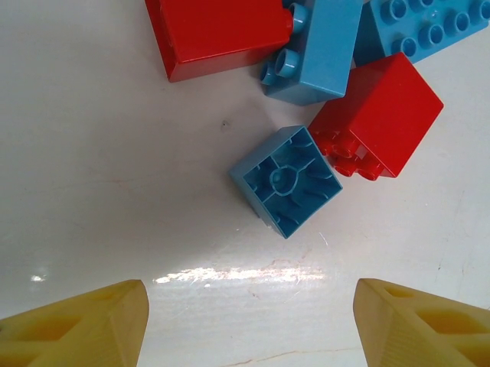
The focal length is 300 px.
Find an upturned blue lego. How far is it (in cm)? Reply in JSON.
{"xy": [285, 180], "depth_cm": 12.8}
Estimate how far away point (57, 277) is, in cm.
11.4
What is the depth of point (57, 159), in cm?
10.9
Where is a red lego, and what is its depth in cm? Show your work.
Location: (379, 115)
Edge pixels: (337, 170), (416, 70)
Size in pixels = sqrt((416 - 337)^2 + (170 - 70)^2) = 127 px
True size ≈ 5.1 cm
Distance = focal length * true size / size in pixels = 300 * 5.1 / 127 = 12.0 cm
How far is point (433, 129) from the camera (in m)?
0.165
